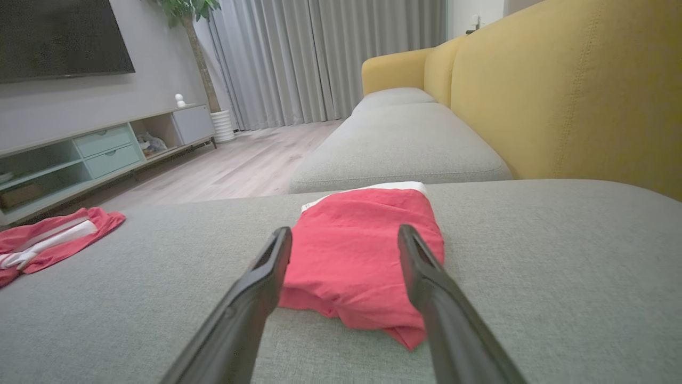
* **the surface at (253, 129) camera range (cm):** 388.2
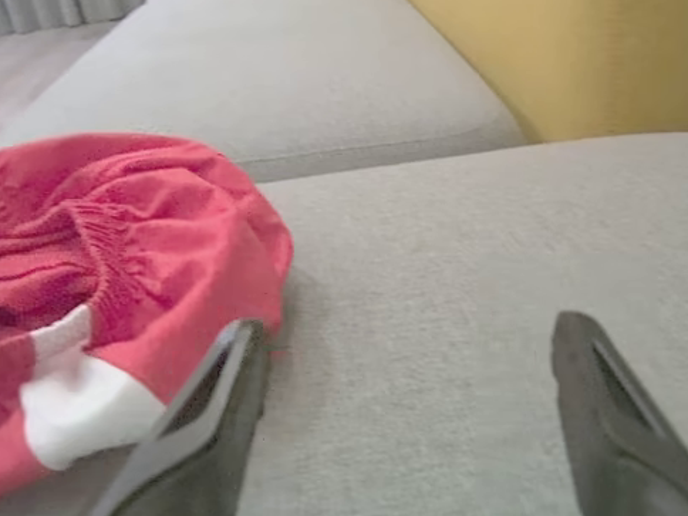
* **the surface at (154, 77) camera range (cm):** 81.6
